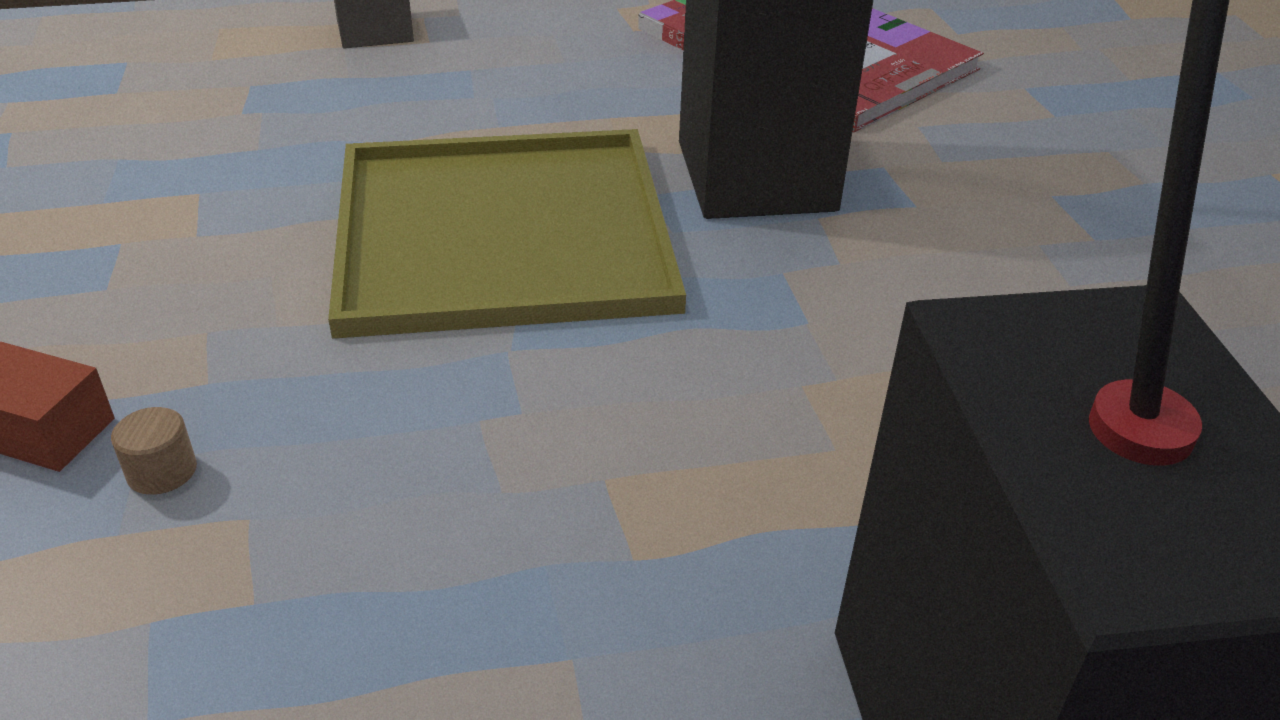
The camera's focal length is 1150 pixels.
[request] What distance is there between the tray seen at (499,234) and pixel (1140,362) (centimetres)? Roughly is fine. Say it as you would aloud.
[reply] thirty-five centimetres
[request] Not the pixel distance, the real one: how far is the cylinder seen at (154,450) from pixel (714,154) (centimetres)? Roughly is fine. Say it as you would aloud.
[reply] twenty-eight centimetres
[request] Please compute the straight-line distance between pixel (531,152) and pixel (1197,152). [centimetres] Roughly is fine. Say it as you would aloud.
[reply] forty-two centimetres
[request] What's the depth of pixel (1178,376) in this frame (centimetres)? Roughly is fine. Say it as you would aloud.
[reply] twenty-six centimetres
[request] What's the range from the camera to the cylinder seen at (154,450) (centimetres)? Roughly is fine. Say it as you would aloud.
[reply] forty centimetres
